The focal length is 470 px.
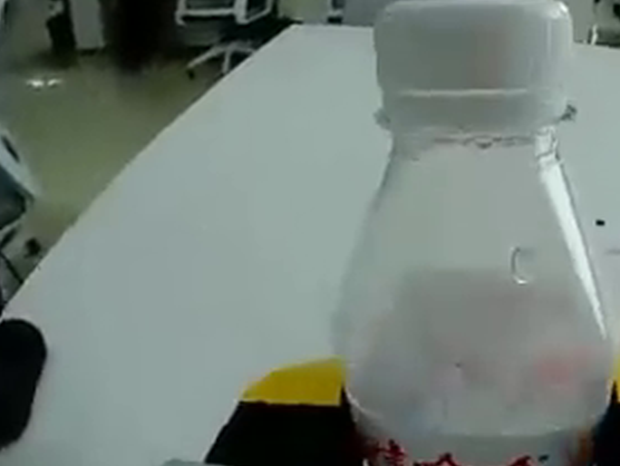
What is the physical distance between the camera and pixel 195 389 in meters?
0.279

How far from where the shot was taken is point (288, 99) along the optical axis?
23.36 inches

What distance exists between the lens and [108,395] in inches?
10.91

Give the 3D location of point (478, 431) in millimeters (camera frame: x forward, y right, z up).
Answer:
(70, 25, -34)

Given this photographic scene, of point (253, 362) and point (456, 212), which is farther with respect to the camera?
point (253, 362)

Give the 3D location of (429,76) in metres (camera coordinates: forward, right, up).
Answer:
(0.059, 0.015, 0.021)

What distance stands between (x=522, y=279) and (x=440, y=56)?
3.4cm

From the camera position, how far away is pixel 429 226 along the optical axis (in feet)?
0.217

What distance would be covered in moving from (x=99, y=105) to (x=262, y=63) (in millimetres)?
2408

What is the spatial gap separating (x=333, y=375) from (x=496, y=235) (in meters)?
0.058

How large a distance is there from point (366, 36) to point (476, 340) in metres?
0.806

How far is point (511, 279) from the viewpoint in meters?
0.064

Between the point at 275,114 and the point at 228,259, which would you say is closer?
the point at 228,259

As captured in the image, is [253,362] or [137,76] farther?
[137,76]

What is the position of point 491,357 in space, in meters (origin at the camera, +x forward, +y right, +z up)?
(0.067, 0.027, -0.020)

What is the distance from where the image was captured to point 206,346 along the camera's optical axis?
0.304 m

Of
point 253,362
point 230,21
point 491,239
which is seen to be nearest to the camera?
point 491,239

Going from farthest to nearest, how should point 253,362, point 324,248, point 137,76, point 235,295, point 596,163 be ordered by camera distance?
point 137,76
point 596,163
point 324,248
point 235,295
point 253,362

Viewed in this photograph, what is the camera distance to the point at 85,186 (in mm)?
2002

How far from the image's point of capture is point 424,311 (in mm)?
69

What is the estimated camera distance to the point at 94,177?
6.719 feet

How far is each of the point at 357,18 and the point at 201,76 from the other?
2178 mm
